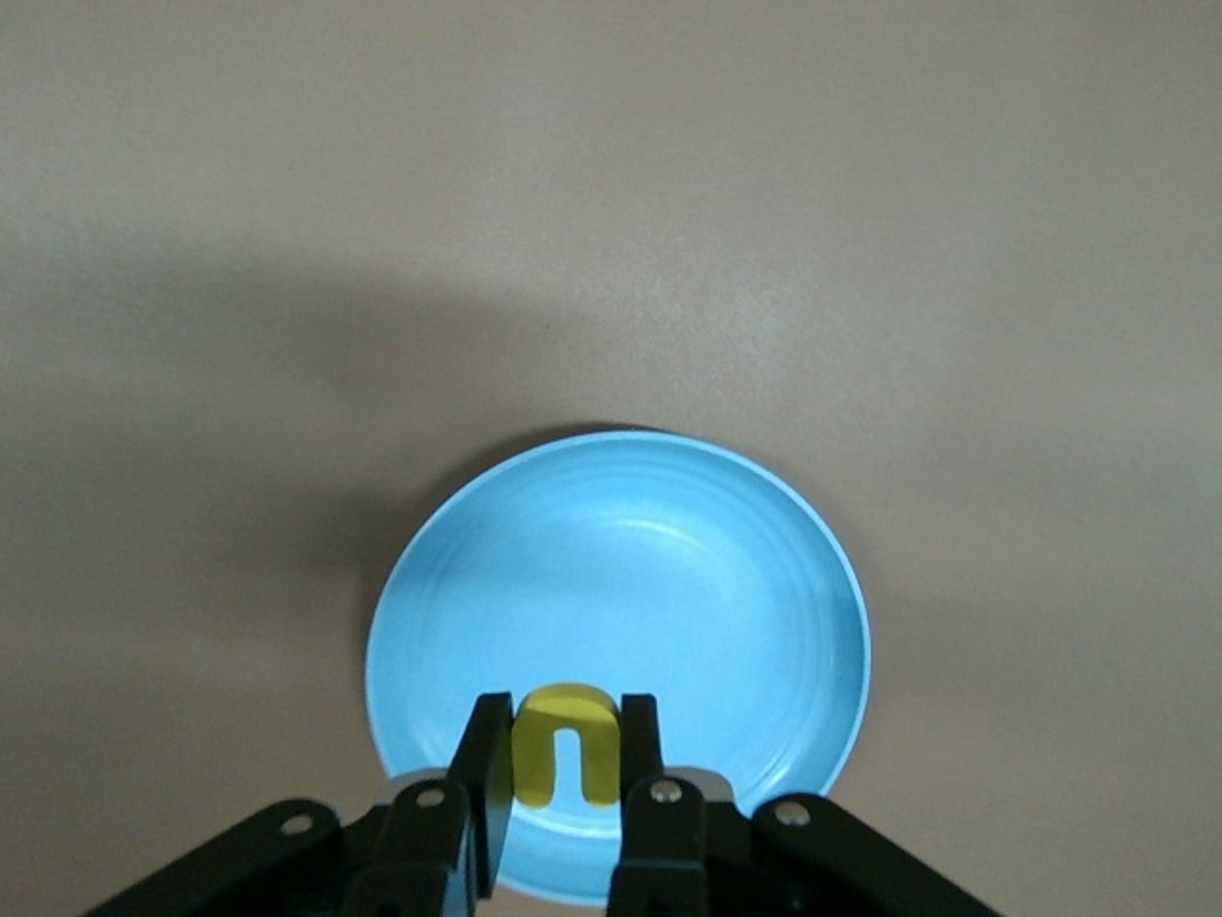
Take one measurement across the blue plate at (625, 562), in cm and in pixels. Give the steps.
Real size ≈ 18.7 cm
Opposite edges: (386, 588), (868, 640)
Size in pixels = √((868 - 386)² + (640 - 588)²) = 485 px
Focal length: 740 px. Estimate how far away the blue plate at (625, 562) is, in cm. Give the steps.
Depth = focal length × real size / size in pixels = 740 × 18.7 / 485 = 28.5 cm
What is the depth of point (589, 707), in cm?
14.9
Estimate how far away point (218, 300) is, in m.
0.275
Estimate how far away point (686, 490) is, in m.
0.295
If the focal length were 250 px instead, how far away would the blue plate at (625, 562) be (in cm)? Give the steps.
Depth = focal length × real size / size in pixels = 250 × 18.7 / 485 = 9.6 cm
